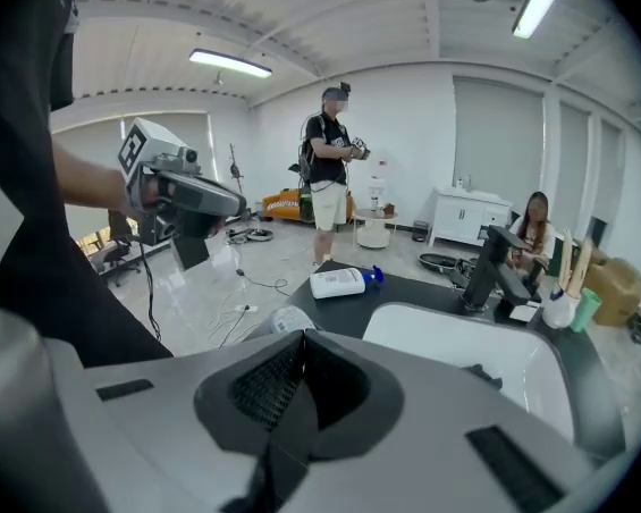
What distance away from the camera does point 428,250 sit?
2.152 metres

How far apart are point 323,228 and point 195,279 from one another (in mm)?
1566

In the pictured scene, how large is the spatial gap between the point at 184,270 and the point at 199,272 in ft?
0.910

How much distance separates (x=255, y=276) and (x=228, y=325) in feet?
2.182

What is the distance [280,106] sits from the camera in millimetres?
2716

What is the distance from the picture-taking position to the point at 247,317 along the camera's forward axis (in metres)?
1.256

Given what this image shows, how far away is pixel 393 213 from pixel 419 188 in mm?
766

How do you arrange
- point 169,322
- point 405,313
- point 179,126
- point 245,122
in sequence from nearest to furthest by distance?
point 405,313, point 169,322, point 179,126, point 245,122

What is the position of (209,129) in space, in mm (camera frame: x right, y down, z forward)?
(-2222, -2559, 2538)

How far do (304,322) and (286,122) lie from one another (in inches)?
150.98

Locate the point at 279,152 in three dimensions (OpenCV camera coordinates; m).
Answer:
(-0.836, -2.181, 3.170)

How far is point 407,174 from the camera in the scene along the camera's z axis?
2324mm

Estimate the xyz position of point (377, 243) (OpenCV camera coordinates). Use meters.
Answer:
(0.759, -0.169, 2.244)

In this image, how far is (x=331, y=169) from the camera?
1230 millimetres

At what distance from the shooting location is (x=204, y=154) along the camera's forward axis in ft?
8.772

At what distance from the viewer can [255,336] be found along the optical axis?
288 millimetres

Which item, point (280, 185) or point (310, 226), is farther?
point (280, 185)

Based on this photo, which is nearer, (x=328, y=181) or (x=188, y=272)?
(x=328, y=181)

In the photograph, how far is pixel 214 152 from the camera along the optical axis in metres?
2.752

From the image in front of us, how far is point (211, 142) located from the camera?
8.697 feet

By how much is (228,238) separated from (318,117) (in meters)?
2.392

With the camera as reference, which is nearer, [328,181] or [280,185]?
[328,181]

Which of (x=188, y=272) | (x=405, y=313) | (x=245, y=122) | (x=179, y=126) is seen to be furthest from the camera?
(x=245, y=122)
